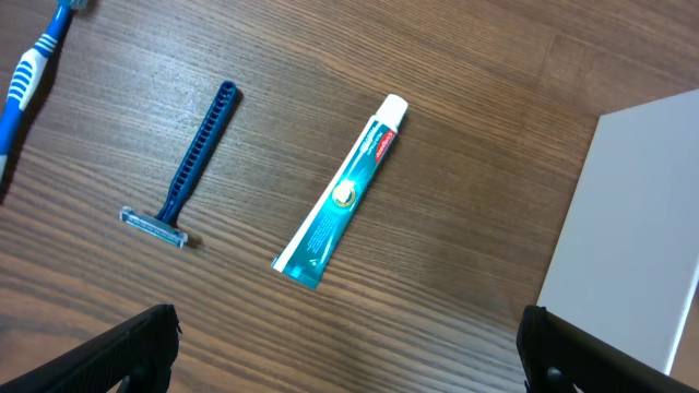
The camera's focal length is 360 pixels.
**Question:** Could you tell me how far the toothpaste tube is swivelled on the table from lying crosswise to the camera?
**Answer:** 58 deg

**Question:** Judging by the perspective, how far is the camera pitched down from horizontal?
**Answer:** 83 deg

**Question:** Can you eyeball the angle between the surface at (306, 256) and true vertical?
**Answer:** 76 deg

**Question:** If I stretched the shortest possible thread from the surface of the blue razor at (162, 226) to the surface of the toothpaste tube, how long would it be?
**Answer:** 2 inches

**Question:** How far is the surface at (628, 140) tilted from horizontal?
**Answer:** 88 deg

